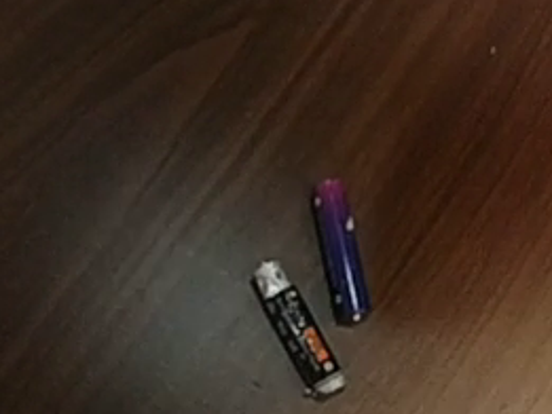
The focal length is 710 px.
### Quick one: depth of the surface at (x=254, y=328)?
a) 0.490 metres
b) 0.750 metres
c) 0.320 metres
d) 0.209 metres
d

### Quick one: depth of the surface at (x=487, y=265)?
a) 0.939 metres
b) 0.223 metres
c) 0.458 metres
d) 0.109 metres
b

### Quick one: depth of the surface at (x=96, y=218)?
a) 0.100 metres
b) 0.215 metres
b

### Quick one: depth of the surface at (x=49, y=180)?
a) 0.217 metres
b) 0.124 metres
a

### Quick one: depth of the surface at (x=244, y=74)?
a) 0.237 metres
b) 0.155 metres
a

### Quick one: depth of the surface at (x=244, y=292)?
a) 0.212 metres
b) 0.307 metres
a

